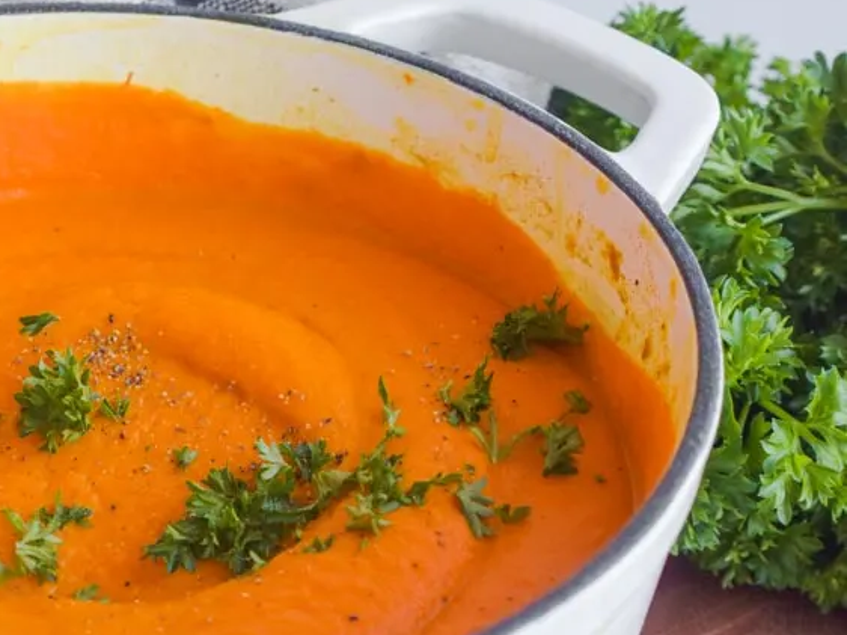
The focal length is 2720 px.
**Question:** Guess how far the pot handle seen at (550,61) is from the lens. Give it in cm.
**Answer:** About 60.1 centimetres.

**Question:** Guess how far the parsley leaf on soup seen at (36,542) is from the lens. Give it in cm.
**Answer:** About 52.3 centimetres.

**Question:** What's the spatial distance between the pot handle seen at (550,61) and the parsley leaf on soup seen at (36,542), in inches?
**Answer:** It comes to 6.6 inches.

